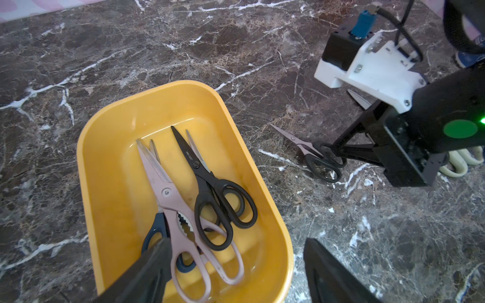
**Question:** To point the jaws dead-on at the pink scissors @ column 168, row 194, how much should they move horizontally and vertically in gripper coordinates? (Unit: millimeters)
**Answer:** 86 mm left / 53 mm down

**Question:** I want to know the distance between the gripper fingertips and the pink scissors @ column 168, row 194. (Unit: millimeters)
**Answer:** roughly 146 mm

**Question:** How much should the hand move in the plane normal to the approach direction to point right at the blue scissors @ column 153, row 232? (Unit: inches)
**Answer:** 3.9 in left / 3.3 in down

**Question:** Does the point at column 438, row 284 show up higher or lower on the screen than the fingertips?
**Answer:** lower

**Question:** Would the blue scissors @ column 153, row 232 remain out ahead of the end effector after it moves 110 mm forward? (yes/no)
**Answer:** no

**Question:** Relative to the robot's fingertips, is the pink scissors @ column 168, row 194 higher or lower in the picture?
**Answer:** higher

